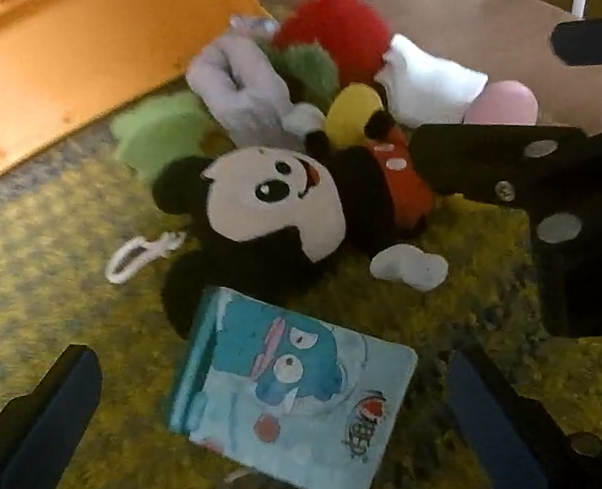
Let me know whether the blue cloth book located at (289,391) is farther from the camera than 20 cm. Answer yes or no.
no
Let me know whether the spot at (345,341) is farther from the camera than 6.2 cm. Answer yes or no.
yes
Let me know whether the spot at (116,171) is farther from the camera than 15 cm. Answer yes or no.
yes
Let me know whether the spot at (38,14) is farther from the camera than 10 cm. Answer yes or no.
yes
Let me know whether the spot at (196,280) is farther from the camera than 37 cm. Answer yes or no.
no
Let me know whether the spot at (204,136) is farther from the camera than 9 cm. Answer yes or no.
yes
